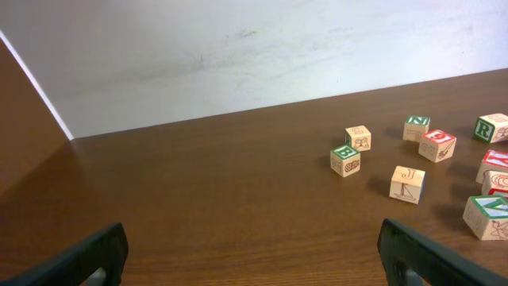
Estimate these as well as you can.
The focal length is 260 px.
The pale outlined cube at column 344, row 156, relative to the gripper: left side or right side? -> right
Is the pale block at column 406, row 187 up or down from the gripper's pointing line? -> down
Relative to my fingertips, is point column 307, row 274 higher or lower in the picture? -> lower
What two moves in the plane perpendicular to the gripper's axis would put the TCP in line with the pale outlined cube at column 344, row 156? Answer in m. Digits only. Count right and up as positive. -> (0.125, -0.102)
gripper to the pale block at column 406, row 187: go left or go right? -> right
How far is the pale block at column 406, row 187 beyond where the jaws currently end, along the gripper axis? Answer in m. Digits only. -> 0.174
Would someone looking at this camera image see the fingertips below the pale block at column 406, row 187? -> yes
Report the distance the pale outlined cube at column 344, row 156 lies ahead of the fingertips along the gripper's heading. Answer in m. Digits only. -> 0.245
